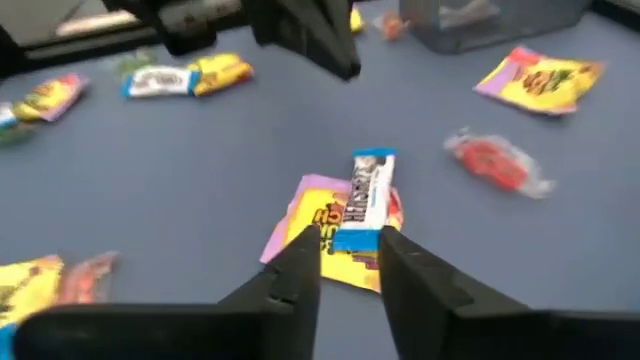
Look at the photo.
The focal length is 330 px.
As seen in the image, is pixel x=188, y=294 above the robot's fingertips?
no

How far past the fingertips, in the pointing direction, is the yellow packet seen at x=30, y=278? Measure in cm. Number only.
7.6

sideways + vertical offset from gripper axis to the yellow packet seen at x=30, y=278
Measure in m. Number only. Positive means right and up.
(-0.199, -0.075)

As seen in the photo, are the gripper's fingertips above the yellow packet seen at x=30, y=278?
yes

